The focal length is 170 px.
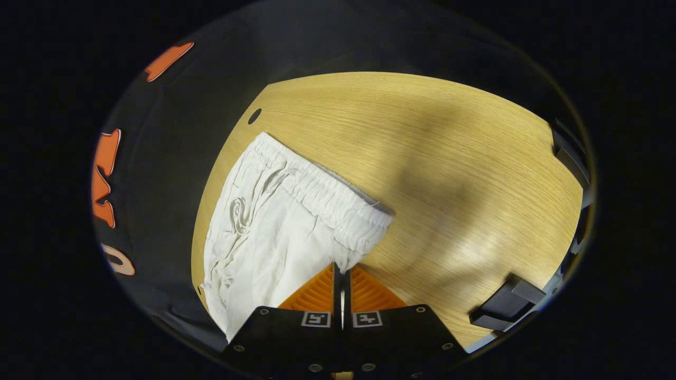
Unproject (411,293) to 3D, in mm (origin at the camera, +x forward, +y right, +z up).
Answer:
(105, 58, -90)

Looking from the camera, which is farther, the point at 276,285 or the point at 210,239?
the point at 210,239

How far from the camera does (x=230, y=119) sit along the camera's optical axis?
1.392ft

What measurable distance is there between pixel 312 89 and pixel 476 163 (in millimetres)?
293

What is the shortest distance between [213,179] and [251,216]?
13.66 inches

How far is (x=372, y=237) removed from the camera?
13.4cm

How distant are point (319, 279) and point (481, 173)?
159mm

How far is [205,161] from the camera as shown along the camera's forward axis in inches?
16.93

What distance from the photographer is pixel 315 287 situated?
0.328 ft

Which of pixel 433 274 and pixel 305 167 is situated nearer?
pixel 433 274

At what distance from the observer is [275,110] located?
0.306 meters

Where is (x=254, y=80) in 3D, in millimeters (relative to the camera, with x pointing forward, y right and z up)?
(392, -287, 437)

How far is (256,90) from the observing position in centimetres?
42.8

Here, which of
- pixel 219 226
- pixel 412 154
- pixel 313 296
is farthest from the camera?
pixel 219 226

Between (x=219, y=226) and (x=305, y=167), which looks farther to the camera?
(x=219, y=226)

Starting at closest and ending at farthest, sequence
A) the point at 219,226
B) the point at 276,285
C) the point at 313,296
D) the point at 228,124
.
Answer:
the point at 313,296
the point at 276,285
the point at 219,226
the point at 228,124

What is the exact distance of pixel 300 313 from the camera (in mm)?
63

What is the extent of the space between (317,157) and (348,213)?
0.091 meters

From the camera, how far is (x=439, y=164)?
12.2cm

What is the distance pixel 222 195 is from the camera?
30.1cm

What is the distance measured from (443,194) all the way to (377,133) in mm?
95

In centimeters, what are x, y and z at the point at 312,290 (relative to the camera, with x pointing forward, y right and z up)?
(9.6, -1.8, -7.3)

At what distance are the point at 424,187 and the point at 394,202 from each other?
0.030 meters
